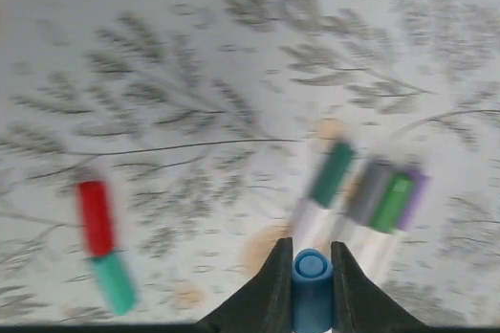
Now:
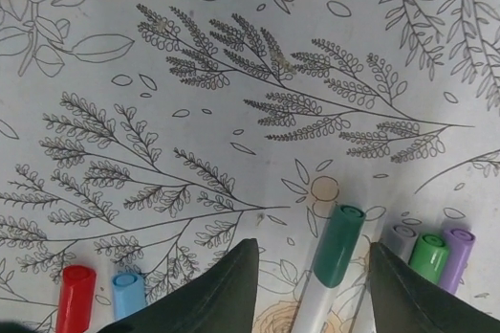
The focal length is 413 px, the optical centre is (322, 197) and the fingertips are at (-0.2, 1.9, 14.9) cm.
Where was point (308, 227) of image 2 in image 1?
[309, 160]
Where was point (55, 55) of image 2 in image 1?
out of view
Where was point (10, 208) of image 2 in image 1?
[34, 114]
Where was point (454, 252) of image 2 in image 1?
[414, 186]
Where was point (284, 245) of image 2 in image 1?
[286, 175]
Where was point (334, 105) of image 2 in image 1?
[347, 62]
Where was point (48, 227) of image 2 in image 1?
[70, 138]
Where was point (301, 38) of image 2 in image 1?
[333, 6]
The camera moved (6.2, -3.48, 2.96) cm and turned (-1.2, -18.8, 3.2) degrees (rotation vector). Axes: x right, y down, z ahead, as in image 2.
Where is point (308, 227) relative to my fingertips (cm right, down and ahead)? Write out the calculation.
In image 1: (309, 160)
Lens distortion: small
Without the rotation = (309, 160) rotated by (1.2, 18.8, -3.2) degrees = (446, 146)
Parallax in x = 446 - 308 = 138 px
Pixels from centre = 446 - 322 = 124 px
Depth = (focal length * move right - pixels from centre * move ahead) / parallax = (413 * 6.2 - 124 * 2.96) / 138 = (2560.6 - 367.04) / 138 = 2193.56 / 138 = 15.9 cm
Right of the camera = (x - centre x) * depth / focal length = (308 - 322) * 15.9 / 413 = -0.5 cm
Down from the camera = (y - centre y) * depth / focal length = (227 - 197) * 15.9 / 413 = 1.2 cm
Offset = (right, down, depth) - fingertips = (-0.5, 1.2, 15.9) - (-0.2, 1.9, 14.9) = (-0.3, -0.7, 1.0) cm
Is that point where the fingertips would close? maybe
